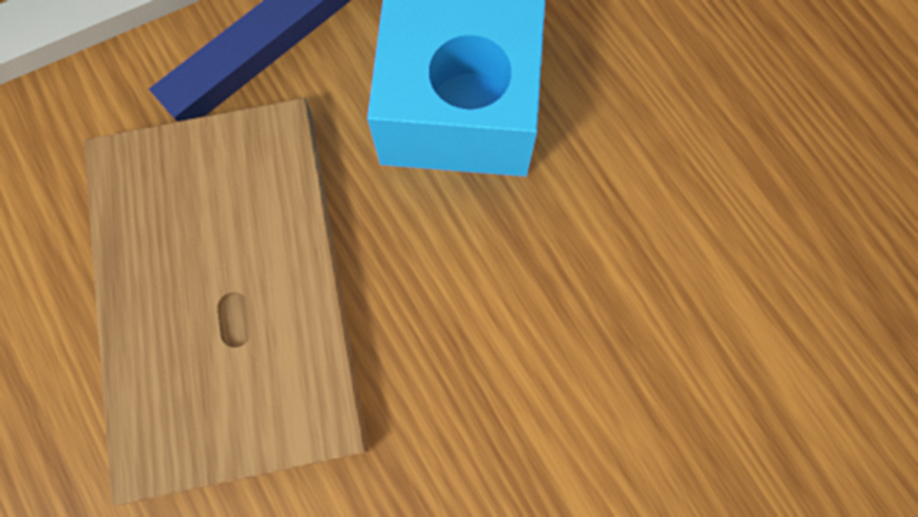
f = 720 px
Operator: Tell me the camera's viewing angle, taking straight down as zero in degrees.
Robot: 15
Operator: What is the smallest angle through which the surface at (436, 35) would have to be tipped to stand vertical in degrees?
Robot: 90
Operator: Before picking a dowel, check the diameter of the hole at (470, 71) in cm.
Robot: 3.2
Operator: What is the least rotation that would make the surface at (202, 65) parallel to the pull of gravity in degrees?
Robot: 90
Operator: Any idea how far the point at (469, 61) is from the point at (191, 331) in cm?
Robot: 15.4
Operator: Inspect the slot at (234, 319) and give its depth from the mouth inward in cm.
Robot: 0.4
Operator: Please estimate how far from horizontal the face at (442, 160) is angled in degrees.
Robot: 90
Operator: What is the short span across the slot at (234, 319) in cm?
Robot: 1.2
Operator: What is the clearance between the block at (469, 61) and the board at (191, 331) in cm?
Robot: 2.5
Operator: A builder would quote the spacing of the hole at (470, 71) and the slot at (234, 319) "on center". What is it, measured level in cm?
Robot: 12.8
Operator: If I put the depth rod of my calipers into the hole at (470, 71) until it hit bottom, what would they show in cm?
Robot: 2.9
